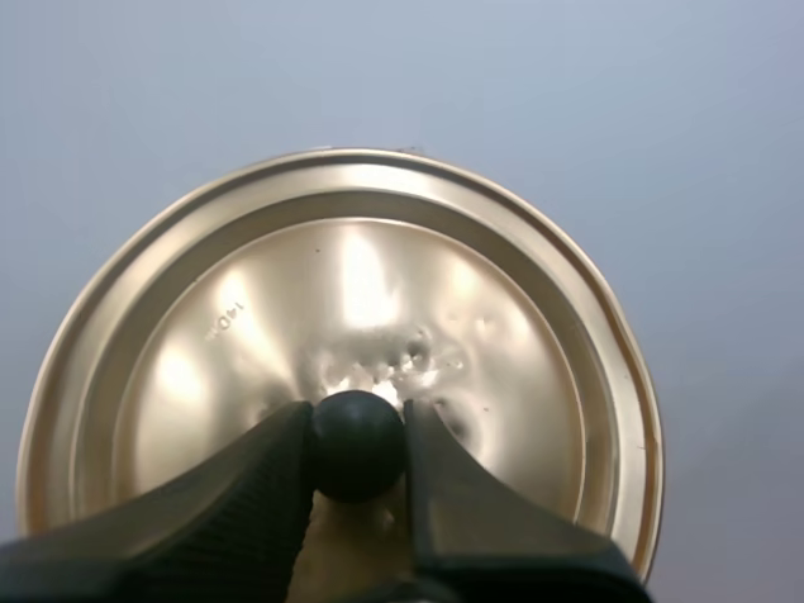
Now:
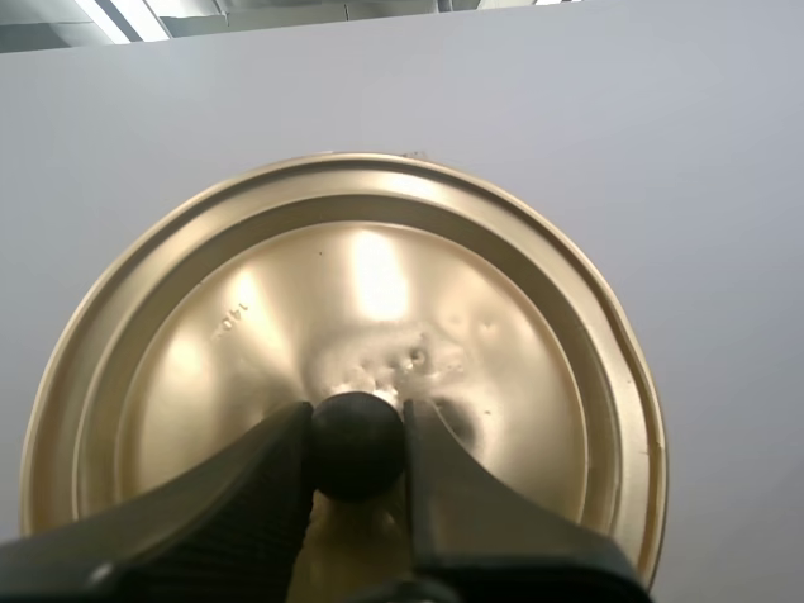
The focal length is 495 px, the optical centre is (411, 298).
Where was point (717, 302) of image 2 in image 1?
[750, 169]
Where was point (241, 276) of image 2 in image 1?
moved
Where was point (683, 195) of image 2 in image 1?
[724, 30]
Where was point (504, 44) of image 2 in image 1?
out of view
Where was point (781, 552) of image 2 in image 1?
[785, 443]
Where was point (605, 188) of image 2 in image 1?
[629, 19]
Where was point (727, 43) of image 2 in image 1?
out of view
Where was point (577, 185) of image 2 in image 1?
[595, 15]
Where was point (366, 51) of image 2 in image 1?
out of view
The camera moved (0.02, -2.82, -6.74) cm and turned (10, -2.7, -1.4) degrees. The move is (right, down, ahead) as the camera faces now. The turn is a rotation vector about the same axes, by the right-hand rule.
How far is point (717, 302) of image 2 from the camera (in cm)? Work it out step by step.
In image 1: (750, 169)
Lens distortion: small
Corrected for the turn = (750, 169) rotated by (-10, 2.7, 1.4) degrees = (777, 264)
Disparity in x = 777 − 717 = 60 px
Pixels from centre = 777 − 411 = 366 px
Depth = (focal length × move right − pixels from centre × move ahead) / disparity = (495 × 0.02 − 366 × (-6.74)) / 60 = (9.9 − (-2466.84)) / 60 = 2476.74 / 60 = 41.3 cm
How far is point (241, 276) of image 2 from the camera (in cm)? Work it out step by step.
In image 1: it moved, so can't triangulate
Depth by eye ≈ 15.3 cm
